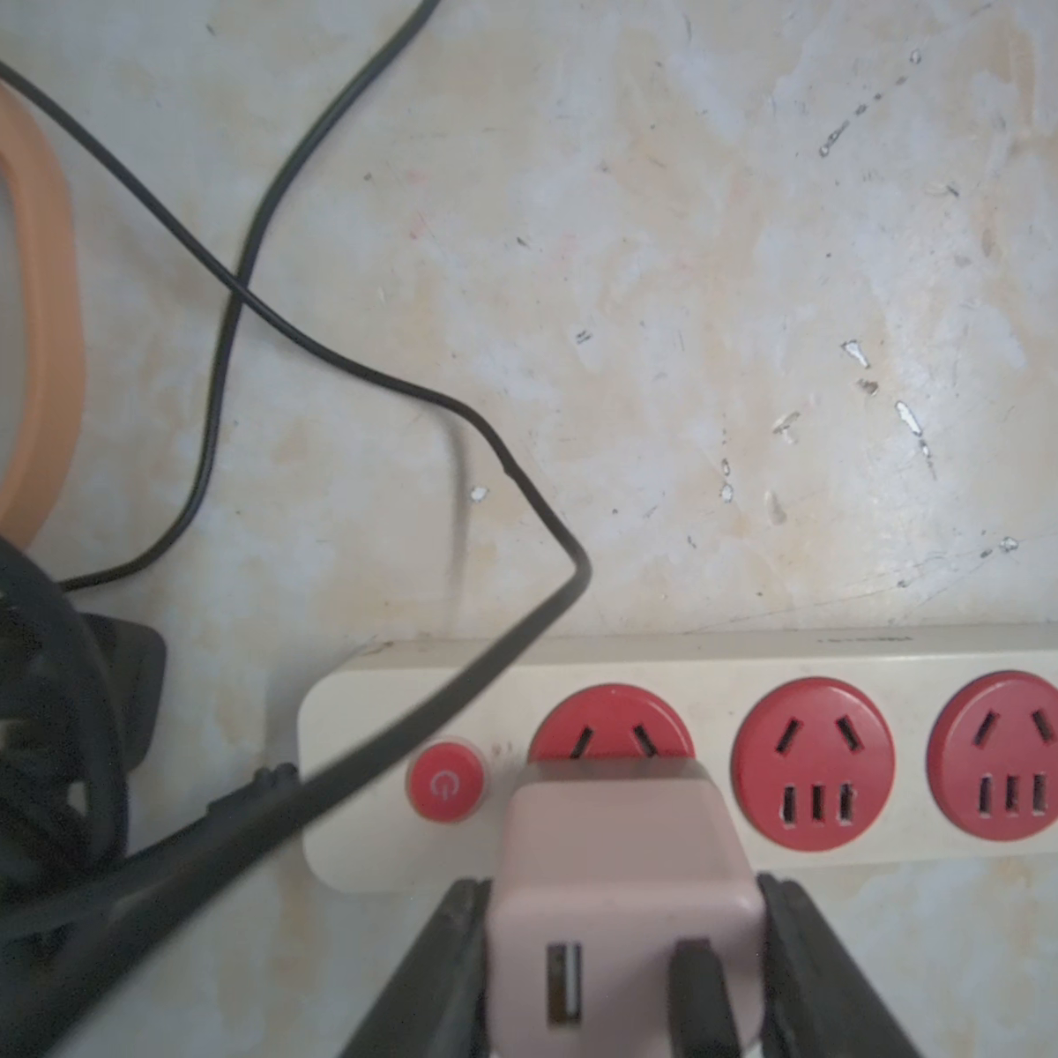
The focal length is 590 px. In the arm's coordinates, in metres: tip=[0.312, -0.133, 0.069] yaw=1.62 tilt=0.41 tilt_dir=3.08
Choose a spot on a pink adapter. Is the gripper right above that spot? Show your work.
Pink adapter: at (621, 852)
Going straight down, the gripper lands at: (609, 898)
Offset right in the image ≈ 0.002 m
Offset up in the image ≈ 0.009 m
Image right, in the arm's axes = (cos(yaw), sin(yaw)) = (cos(1.62), sin(1.62)) = (-0.049, 0.999)
Image up, in the arm's axes = (-sin(yaw), cos(yaw)) = (-0.999, -0.049)
Move = offset right × image right + offset up × image up = 0.002 × (-0.049, 0.999) + 0.009 × (-0.999, -0.049) = (-0.009, 0.002) m
Goal = tip + move = (0.312, -0.133) + (-0.009, 0.002) = (0.303, -0.131) m
Length of the move = √((-0.009)² + 0.002²) = 0.009 m
Lined up (within 0.02 m)? 0.009 < 0.02, so yes
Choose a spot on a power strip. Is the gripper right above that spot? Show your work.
Power strip: at (922, 654)
Going straight down, the gripper lands at: (609, 898)
Offset right in the image ≈ 0.073 m
Offset up in the image ≈ 0.027 m
Image right, in the arm's axes = (cos(yaw), sin(yaw)) = (cos(1.62), sin(1.62)) = (-0.049, 0.999)
Image up, in the arm's axes = (-sin(yaw), cos(yaw)) = (-0.999, -0.049)
Move = offset right × image right + offset up × image up = 0.073 × (-0.049, 0.999) + 0.027 × (-0.999, -0.049) = (-0.031, 0.072) m
Goal = tip + move = (0.312, -0.133) + (-0.031, 0.072) = (0.281, -0.061) m
Length of the move = √((-0.031)² + 0.072²) = 0.078 m
Lined up (within 0.02 m)? 0.078 ≥ 0.02, so no
